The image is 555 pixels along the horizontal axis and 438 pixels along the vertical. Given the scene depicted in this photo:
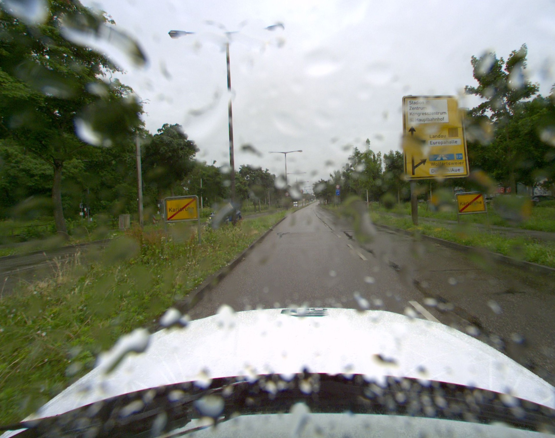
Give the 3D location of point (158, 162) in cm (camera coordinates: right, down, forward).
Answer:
(-1080, -515, 2683)

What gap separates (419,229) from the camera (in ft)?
40.6

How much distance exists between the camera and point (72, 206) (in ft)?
127

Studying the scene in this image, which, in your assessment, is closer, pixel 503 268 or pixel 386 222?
pixel 503 268

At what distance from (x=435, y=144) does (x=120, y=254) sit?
14.1 metres

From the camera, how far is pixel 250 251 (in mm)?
9205

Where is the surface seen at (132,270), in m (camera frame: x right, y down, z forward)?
(-2.80, 0.97, 5.88)

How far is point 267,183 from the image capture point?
5979cm

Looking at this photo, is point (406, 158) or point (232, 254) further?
point (406, 158)

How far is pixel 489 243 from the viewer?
299 inches

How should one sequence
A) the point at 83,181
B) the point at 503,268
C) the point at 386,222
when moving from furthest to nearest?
the point at 83,181
the point at 386,222
the point at 503,268

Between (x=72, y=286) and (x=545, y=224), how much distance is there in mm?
15772

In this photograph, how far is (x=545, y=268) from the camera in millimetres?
5495

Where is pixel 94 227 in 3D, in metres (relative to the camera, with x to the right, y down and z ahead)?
(-13.89, 0.59, 23.11)

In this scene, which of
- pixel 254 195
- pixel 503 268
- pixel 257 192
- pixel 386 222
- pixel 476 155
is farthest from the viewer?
pixel 257 192

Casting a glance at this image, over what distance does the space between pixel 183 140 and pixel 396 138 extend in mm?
19762

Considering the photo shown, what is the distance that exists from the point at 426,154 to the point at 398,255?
8.24 metres

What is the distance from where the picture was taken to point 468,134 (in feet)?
47.2

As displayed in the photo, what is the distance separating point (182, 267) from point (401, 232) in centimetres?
1114

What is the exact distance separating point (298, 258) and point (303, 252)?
863 millimetres

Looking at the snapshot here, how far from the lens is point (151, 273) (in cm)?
473

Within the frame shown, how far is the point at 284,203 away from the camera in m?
47.1
